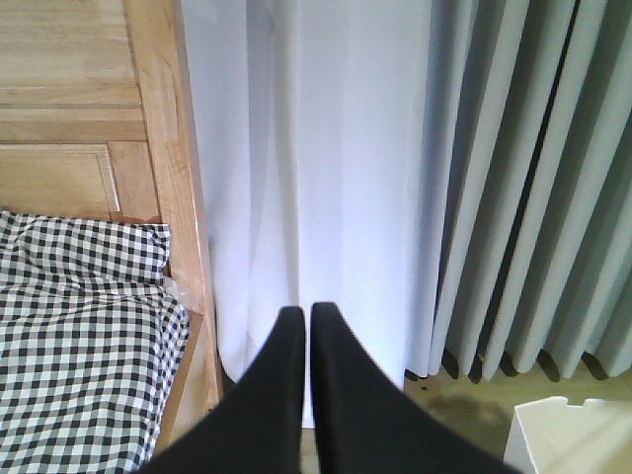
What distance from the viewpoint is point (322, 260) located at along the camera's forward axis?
3.110 ft

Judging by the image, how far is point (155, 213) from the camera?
841mm

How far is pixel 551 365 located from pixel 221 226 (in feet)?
3.31

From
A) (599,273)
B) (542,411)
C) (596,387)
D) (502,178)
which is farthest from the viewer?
(596,387)

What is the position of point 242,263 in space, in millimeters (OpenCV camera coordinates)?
(-127, 92, 980)

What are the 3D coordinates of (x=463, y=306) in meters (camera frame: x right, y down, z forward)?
(0.397, 0.225, 1.241)

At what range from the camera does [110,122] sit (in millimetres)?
763

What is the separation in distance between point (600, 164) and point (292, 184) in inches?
25.49

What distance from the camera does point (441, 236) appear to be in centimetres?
107.6

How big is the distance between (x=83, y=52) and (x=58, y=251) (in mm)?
312

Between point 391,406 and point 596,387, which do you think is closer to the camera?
point 391,406

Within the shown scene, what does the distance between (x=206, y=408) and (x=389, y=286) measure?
1.492 feet

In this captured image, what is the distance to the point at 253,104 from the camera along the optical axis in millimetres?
891

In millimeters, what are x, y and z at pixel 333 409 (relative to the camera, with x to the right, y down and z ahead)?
(4, 30, 76)

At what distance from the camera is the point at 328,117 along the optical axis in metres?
0.85

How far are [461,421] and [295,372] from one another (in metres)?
1.29

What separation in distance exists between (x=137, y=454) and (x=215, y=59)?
0.61m

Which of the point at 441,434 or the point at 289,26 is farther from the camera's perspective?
the point at 289,26

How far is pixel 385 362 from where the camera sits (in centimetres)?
106.0

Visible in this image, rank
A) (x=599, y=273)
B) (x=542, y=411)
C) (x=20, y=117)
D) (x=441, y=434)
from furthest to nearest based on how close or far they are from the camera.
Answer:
(x=599, y=273)
(x=20, y=117)
(x=542, y=411)
(x=441, y=434)

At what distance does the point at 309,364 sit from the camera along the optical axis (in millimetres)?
107

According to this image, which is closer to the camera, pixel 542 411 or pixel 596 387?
pixel 542 411

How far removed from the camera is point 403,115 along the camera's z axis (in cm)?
86.0
